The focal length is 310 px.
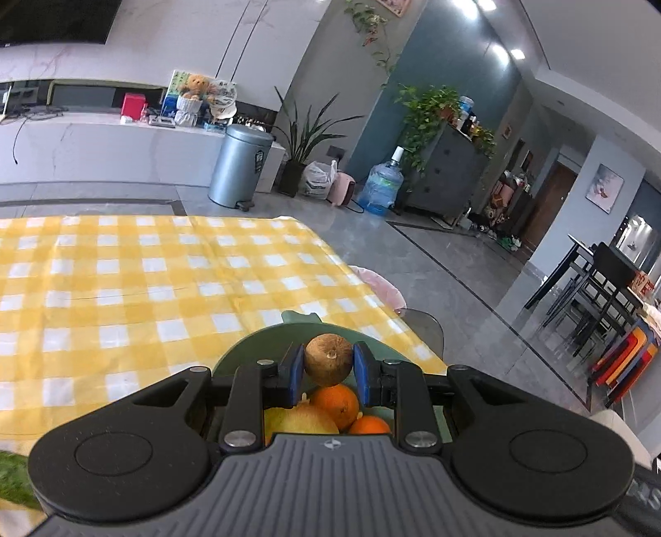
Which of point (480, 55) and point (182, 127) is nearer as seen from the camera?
point (182, 127)

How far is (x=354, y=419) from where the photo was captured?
0.794 feet

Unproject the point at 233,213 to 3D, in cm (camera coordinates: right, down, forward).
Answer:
(-48.5, -30.9, 145.2)

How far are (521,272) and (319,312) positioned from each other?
3660 mm

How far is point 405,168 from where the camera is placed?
2495 millimetres

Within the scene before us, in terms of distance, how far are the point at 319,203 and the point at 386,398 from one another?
2.074m

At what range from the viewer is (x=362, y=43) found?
5.630 feet

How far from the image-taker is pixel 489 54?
2.332 m

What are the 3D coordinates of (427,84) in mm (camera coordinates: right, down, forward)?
(825, -1659, 2224)

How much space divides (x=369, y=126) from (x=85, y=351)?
7.959 ft

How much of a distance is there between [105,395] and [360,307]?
1.129 feet

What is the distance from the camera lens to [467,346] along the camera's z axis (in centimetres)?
131.4

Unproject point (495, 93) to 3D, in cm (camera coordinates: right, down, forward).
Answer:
(188.9, -212.2, 275.9)

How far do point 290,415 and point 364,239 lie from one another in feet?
5.641

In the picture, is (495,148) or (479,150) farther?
(495,148)

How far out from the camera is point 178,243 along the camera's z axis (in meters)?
0.382

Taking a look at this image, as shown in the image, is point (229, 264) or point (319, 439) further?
point (229, 264)

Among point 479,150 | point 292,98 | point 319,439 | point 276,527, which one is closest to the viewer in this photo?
point 276,527

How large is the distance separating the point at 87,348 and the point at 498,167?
4.705 m

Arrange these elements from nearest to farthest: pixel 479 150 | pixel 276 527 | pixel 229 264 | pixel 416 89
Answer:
1. pixel 276 527
2. pixel 229 264
3. pixel 416 89
4. pixel 479 150

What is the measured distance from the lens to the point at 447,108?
7.489 ft

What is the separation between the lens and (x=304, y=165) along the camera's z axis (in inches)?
75.88

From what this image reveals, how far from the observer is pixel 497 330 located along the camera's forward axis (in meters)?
1.600
